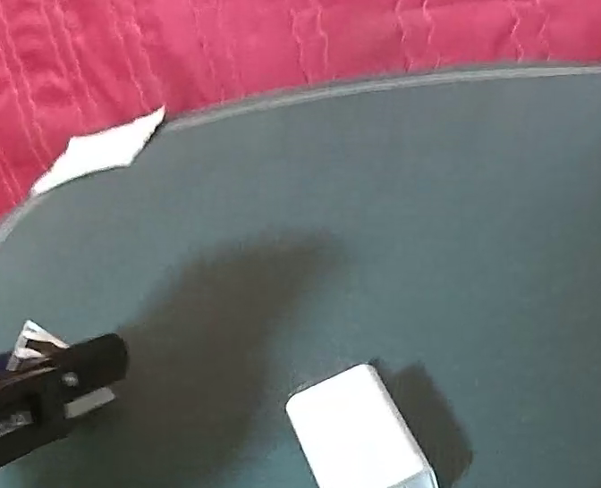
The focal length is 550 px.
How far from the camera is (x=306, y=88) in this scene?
52.3 cm

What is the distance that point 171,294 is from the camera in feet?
0.93

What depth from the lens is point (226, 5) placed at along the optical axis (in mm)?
519

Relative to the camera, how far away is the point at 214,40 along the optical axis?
54.4 centimetres

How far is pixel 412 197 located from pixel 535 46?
0.847 feet

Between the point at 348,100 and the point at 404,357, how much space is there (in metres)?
0.31

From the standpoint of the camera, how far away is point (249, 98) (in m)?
0.55

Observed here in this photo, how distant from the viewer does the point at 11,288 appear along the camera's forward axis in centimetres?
38.0

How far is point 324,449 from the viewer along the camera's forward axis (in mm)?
144

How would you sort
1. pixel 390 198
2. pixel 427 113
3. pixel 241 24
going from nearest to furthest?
pixel 390 198 < pixel 427 113 < pixel 241 24

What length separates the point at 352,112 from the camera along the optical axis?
0.43 metres

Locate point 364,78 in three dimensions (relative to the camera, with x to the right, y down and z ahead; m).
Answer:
(0.054, -0.157, 0.500)

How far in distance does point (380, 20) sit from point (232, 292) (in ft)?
1.09

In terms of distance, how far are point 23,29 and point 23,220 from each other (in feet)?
0.94

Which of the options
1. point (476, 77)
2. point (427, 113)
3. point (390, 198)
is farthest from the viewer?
point (476, 77)

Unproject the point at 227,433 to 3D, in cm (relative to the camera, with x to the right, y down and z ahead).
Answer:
(-2.7, 6.6, 18.9)

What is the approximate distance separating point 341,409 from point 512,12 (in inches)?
16.24

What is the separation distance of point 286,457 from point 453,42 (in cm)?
41.1

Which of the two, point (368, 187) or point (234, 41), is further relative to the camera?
point (234, 41)

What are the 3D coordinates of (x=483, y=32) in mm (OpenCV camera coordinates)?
(150, -196, 449)

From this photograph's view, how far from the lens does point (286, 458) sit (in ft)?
0.56

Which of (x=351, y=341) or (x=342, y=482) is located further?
(x=351, y=341)

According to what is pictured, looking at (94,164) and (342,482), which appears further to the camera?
(94,164)
